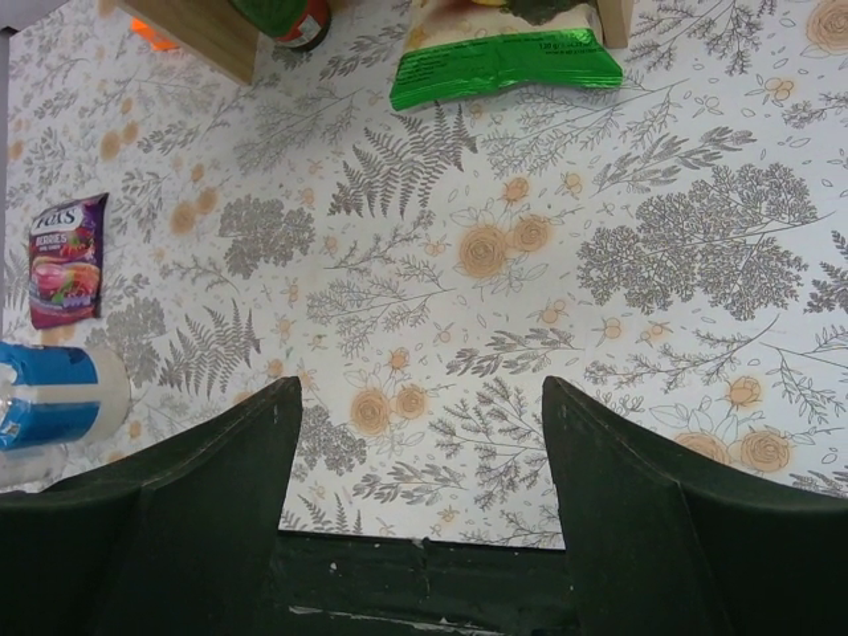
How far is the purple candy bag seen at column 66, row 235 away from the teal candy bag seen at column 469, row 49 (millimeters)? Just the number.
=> 553
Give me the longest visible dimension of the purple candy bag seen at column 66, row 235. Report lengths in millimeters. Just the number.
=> 156
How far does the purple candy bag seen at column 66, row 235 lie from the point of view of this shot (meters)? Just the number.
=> 0.641
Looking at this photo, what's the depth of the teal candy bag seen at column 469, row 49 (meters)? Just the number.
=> 0.379
